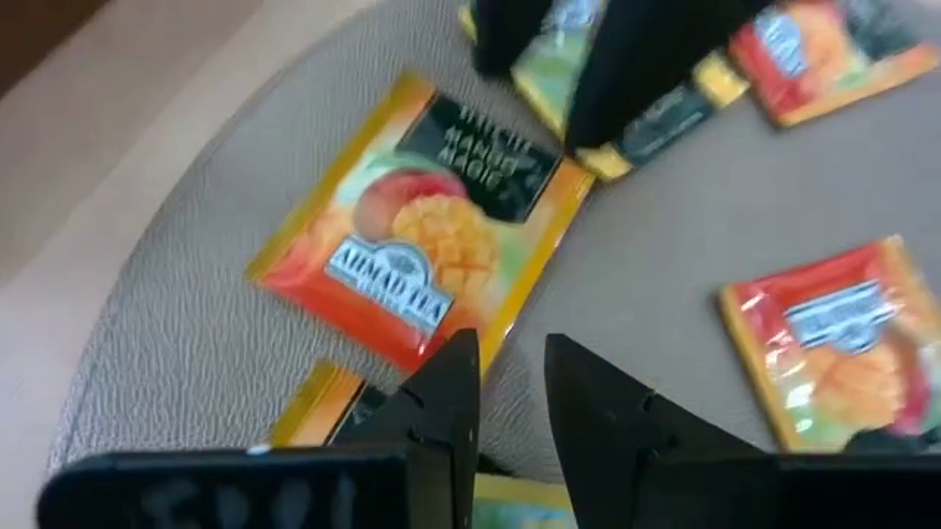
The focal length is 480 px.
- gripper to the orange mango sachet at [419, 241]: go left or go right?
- left
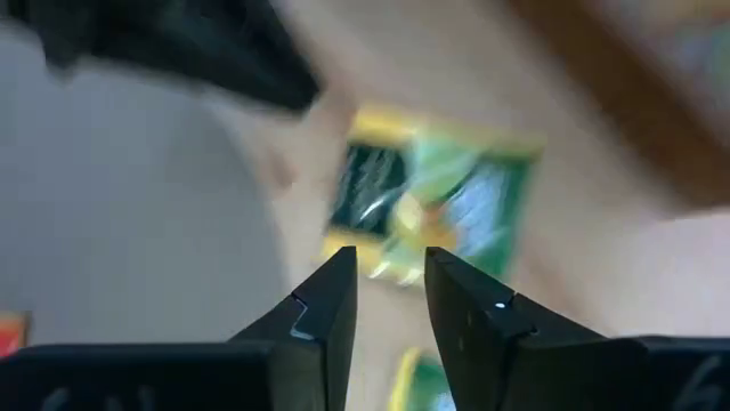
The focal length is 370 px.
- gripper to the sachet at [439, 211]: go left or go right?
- right
